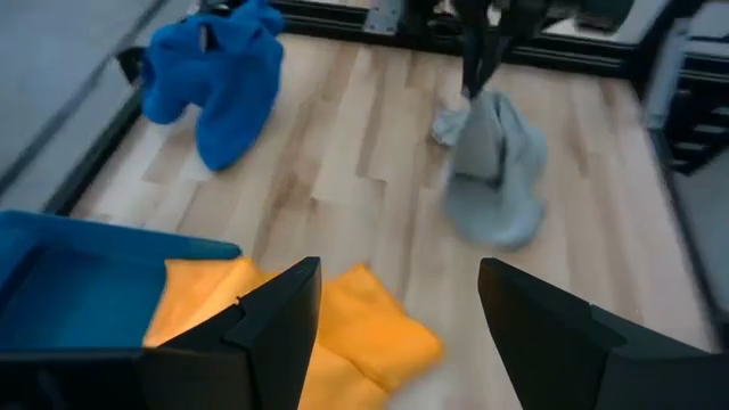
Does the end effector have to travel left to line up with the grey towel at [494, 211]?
No.
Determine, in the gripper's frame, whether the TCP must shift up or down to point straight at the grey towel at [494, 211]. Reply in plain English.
To aim directly at the grey towel at [494, 211], the end effector must shift, in its own frame, down.
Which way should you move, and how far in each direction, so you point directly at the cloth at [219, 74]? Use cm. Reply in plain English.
The gripper is lined up with the cloth at [219, 74] once it moves 18.9 centimeters to the left and 5.7 centimeters up.
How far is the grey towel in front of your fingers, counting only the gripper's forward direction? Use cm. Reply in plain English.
Along the tool axis, the grey towel sits beyond the tool tip by 32.8 centimeters.
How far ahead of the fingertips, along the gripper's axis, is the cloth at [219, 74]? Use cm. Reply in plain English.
The cloth at [219, 74] lies ahead of the gripper tips, along the gripper axis, by 37.0 centimeters.
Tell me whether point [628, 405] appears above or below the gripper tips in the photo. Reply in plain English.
Point [628, 405] appears below the gripper tips in the photo.
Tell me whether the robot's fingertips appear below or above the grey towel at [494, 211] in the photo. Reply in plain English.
The robot's fingertips appear below the grey towel at [494, 211] in the photo.
